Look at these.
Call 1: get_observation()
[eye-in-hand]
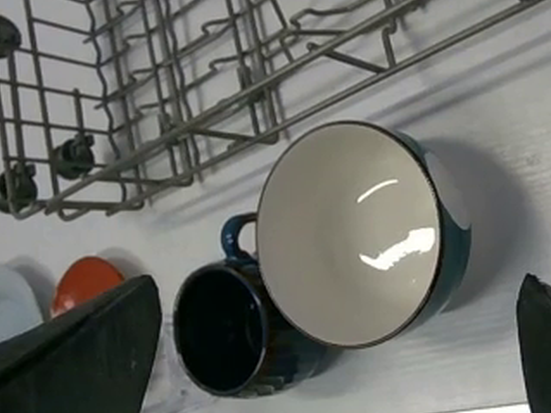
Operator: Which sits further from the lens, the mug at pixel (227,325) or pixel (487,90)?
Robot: The mug at pixel (227,325).
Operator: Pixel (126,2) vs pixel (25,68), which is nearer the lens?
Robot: Pixel (126,2).
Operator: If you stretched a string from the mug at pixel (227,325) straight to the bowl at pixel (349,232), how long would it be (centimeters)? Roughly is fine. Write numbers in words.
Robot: Eleven centimetres.
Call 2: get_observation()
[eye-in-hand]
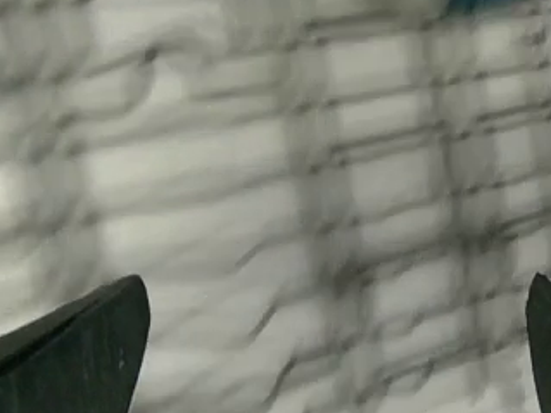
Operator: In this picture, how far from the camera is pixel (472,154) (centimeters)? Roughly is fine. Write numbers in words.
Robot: Thirty-five centimetres.
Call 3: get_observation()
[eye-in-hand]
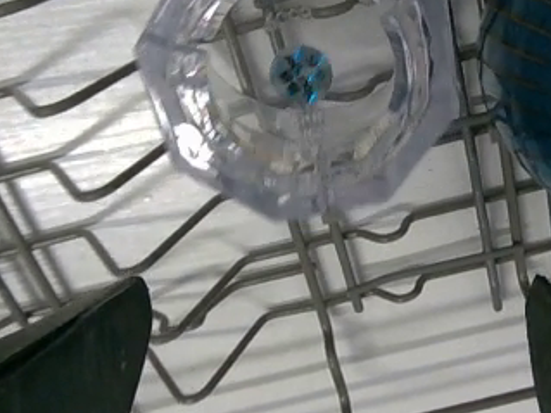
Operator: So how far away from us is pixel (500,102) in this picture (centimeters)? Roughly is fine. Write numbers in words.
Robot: Nineteen centimetres.
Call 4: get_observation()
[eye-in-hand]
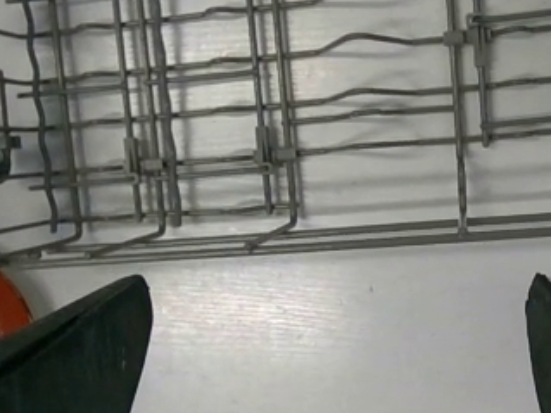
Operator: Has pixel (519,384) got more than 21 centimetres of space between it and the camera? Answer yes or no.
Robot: Yes.
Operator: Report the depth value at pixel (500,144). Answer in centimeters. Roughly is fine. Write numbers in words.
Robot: Thirty-eight centimetres.
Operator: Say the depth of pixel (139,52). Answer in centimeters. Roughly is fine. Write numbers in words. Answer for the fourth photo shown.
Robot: Forty-three centimetres.
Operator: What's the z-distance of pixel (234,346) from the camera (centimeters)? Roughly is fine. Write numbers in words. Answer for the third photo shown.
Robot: Twenty-nine centimetres.
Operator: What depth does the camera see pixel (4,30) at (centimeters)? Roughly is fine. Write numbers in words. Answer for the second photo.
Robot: Twenty-seven centimetres.
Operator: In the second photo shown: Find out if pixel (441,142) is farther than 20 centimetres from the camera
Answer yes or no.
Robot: Yes.
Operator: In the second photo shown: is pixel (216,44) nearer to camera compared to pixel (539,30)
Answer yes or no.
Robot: Yes.
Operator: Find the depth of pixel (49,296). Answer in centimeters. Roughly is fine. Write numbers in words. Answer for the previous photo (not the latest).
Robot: Twenty-eight centimetres.
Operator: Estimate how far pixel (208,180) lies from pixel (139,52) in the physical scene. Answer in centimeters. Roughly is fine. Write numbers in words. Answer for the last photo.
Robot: Nine centimetres.
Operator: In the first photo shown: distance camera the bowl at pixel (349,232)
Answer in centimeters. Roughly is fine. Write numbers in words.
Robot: Thirty-six centimetres.
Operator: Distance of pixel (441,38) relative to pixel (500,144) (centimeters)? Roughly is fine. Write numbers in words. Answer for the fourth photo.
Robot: Seven centimetres.
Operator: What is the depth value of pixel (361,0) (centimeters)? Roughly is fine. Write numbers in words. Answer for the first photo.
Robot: Forty centimetres.
